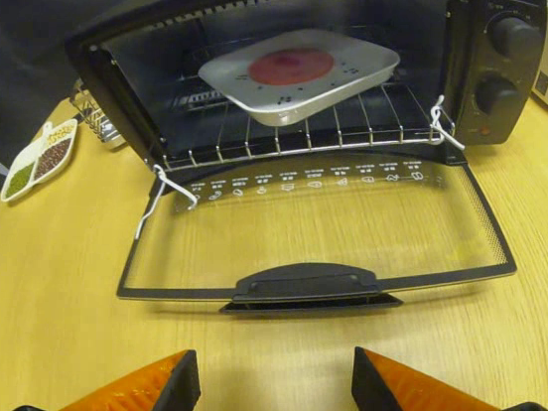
(1) Looking at this photo, what's the depth of the spot at <492, 200>?
Solution: About 23.3 centimetres.
(2) Tell me by how much the spot at <431, 207> is farther from the camera than the spot at <274, 395>.
Solution: About 7.1 centimetres.
(3) Find the distance between the spot at <34, 360> and the camera.
Solution: About 22.1 centimetres.
(4) What distance separates the spot at <68, 350> from the camera?
Solution: About 22.3 centimetres.
(5) What's the distance to the spot at <174, 338> from the camera position?
Solution: About 21.5 centimetres.
(6) What's the 3D distance the spot at <68, 350> to the spot at <174, 338>?
Solution: About 11.9 centimetres.
(7) What distance separates the spot at <407, 352> from the camera?
Solution: About 17.1 centimetres.
